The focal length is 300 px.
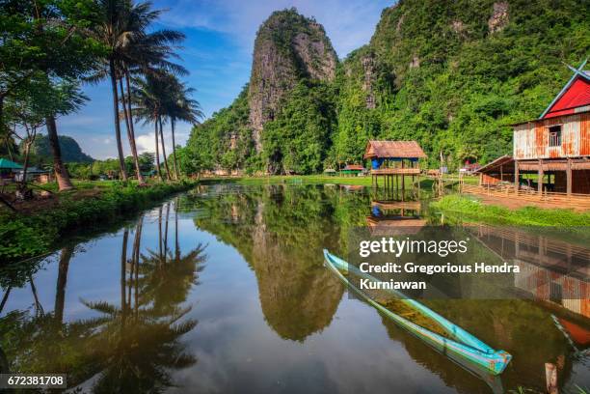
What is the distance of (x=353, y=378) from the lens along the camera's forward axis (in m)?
4.95

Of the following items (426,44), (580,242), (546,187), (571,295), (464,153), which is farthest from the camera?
(426,44)

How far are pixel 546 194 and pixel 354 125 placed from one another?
62.4 metres

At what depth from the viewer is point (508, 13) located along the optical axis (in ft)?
210

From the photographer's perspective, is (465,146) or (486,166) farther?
(465,146)

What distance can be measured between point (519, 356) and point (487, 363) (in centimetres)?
105

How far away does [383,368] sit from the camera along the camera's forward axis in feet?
17.0

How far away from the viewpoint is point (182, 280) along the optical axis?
9.25 m

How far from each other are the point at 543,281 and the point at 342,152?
6498 cm

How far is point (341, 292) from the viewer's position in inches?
324

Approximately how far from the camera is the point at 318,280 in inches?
354

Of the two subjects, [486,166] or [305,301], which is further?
[486,166]

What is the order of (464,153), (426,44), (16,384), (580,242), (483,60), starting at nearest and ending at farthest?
(16,384) < (580,242) < (464,153) < (483,60) < (426,44)

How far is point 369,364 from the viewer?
530 cm

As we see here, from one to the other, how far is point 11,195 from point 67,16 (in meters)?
9.08

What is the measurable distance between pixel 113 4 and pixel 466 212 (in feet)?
90.9

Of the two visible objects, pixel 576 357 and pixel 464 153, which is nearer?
pixel 576 357

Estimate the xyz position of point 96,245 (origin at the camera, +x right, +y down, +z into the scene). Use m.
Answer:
(-8.34, 2.05, 12.64)

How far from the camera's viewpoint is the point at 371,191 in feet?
115

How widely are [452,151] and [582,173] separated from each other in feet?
114

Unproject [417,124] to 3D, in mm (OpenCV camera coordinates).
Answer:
(25609, -15164, 62562)

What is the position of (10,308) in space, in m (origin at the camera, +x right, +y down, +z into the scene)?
(-6.80, 2.66, 7.16)

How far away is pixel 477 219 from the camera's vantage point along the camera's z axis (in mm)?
16906
